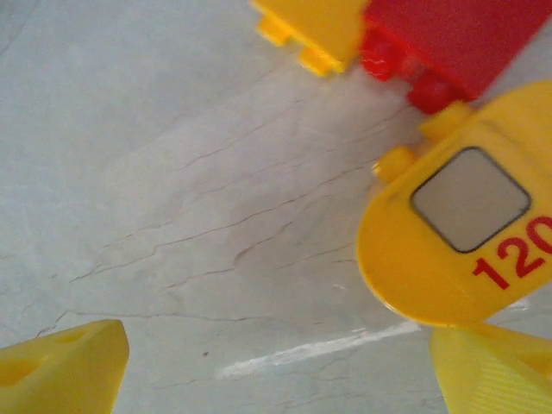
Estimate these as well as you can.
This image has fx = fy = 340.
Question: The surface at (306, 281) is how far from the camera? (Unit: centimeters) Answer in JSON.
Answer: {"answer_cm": 12.1}

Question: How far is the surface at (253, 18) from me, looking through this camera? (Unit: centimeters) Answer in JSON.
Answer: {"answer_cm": 10.8}

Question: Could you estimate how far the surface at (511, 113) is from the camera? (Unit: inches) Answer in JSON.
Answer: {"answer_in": 3.1}

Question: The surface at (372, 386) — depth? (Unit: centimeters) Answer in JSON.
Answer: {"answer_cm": 12.2}

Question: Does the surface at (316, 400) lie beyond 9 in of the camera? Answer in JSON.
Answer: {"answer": false}

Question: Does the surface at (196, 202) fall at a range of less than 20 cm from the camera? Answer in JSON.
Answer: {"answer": true}

